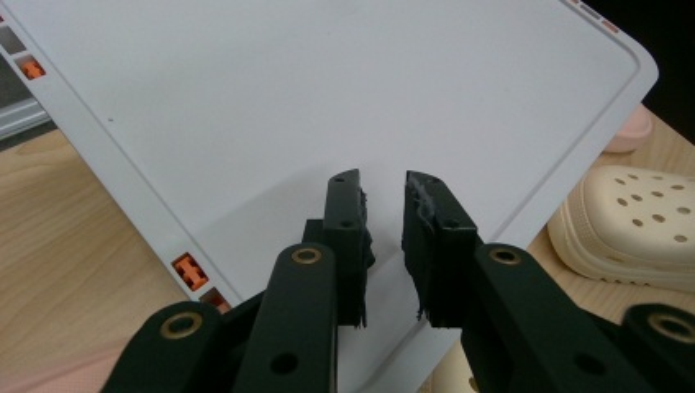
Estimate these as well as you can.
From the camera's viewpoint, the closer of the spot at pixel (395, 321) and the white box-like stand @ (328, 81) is the spot at pixel (395, 321).
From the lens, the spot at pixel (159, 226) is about 95 mm away.
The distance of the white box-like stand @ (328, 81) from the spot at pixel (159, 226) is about 79 mm.
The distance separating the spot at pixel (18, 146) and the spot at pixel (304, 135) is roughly 277 mm.
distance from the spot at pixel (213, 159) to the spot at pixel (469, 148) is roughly 92 mm
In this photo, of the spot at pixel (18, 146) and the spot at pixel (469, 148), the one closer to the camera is the spot at pixel (469, 148).
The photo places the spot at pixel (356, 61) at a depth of 143 mm.
